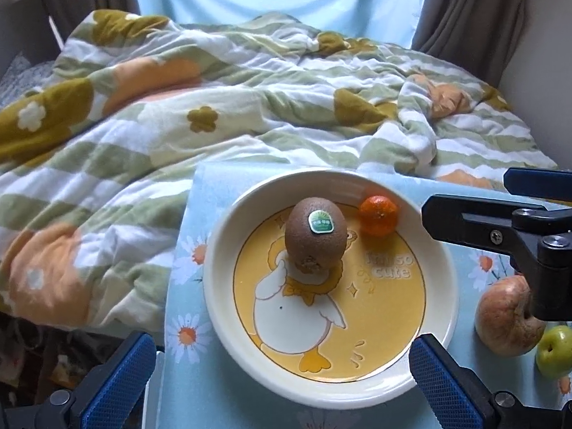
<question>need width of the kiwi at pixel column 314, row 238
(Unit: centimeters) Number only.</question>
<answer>4.7</answer>
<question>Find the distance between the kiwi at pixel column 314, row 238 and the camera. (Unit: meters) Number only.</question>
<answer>0.219</answer>
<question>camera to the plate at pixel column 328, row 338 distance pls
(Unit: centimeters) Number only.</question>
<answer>21.6</answer>
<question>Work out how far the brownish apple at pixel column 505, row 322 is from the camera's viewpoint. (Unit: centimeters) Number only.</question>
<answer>18.2</answer>
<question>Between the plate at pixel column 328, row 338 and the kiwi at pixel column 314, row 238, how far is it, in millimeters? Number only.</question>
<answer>75</answer>
